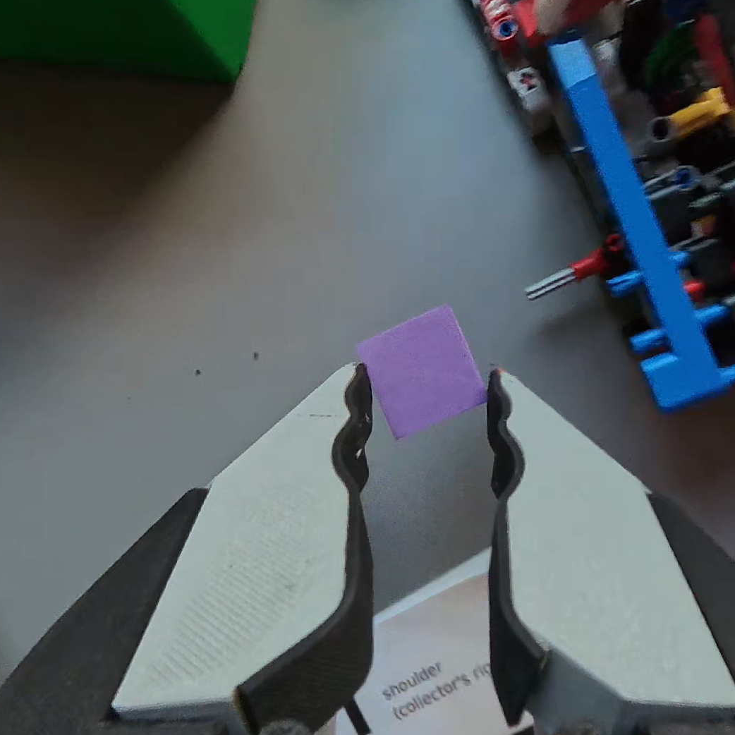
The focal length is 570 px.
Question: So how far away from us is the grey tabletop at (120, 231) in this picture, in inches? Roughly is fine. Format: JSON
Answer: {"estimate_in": 10}

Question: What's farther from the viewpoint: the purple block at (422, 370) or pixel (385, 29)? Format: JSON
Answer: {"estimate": "pixel (385, 29)"}

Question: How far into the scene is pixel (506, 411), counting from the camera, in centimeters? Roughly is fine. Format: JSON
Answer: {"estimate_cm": 12}

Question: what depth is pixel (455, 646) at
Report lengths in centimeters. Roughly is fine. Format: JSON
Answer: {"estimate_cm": 18}

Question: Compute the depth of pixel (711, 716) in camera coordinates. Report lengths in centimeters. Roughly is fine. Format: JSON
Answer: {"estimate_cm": 5}

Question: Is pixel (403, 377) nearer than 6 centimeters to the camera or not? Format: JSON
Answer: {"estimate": false}

